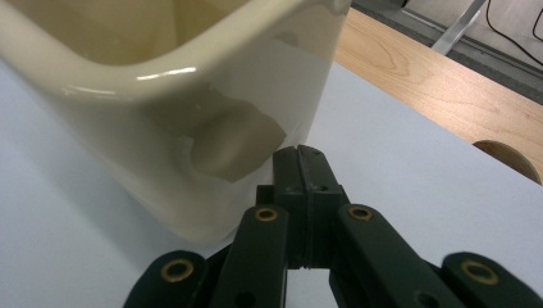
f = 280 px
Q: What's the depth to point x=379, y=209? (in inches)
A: 5.8 in from the camera.
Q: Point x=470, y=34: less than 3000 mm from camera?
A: yes
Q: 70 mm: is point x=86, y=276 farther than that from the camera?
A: yes
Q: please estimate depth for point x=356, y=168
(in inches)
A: The camera is 6.2 in from point x=356, y=168.
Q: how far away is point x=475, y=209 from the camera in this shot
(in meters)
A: About 0.151 m from the camera.
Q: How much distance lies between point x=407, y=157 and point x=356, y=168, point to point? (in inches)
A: It's about 1.3 in.
